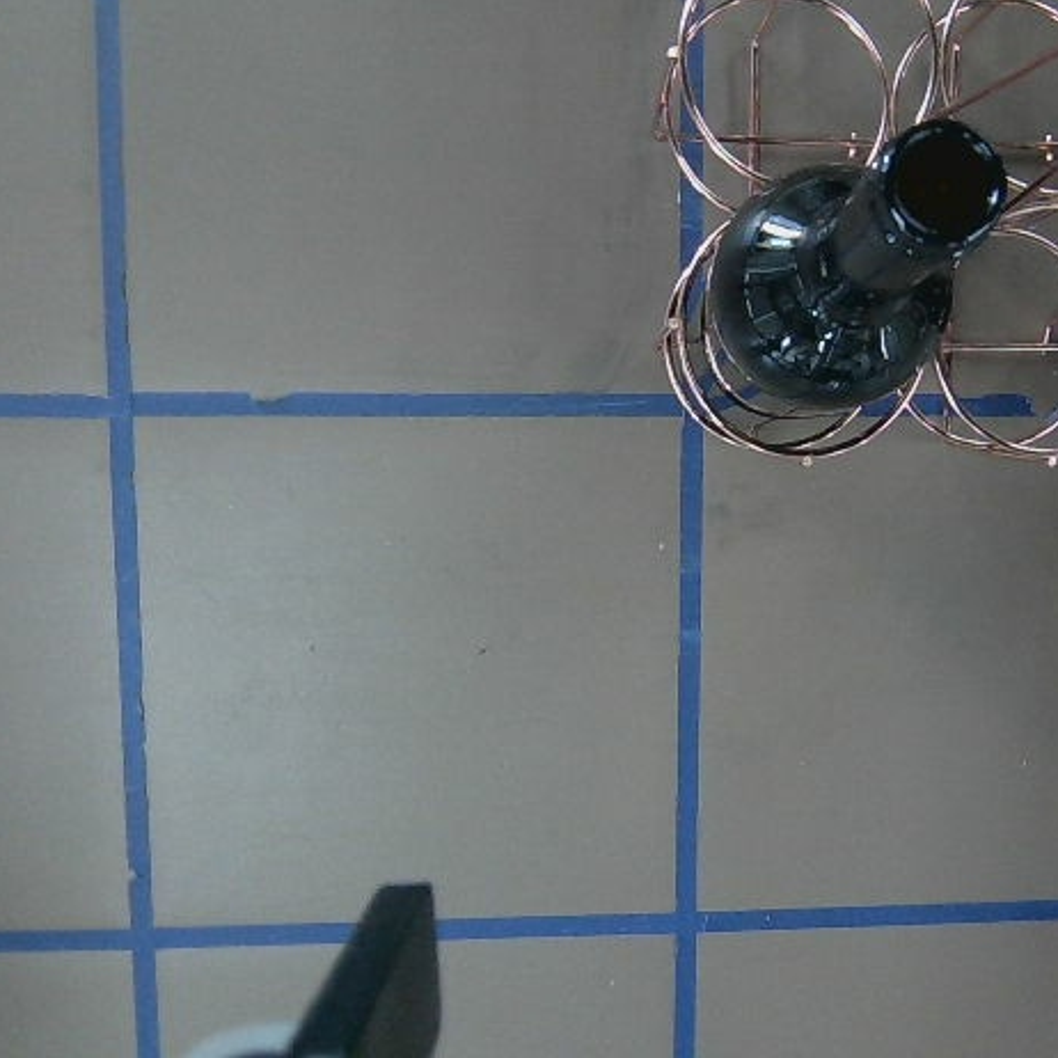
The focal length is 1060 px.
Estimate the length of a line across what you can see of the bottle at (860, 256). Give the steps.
Physical size ≈ 6.4 cm
Opposite edges: (749, 202), (951, 301)
Apparent size = √((951 - 749)² + (301 - 202)²) = 225 px
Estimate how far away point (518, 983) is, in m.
0.486
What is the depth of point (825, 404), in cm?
31.2
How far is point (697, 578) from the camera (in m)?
0.472
